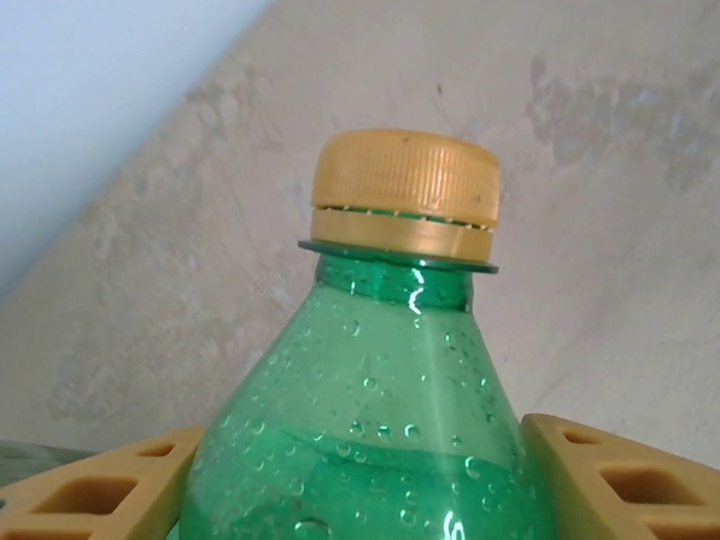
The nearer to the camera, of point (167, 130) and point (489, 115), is point (489, 115).
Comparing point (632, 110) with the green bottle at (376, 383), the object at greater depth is point (632, 110).
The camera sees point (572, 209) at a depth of 36.1 cm.
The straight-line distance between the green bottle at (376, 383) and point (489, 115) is 38.9 cm.
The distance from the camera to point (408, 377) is 7.1 cm.
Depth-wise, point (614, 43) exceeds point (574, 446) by 33.1 cm.
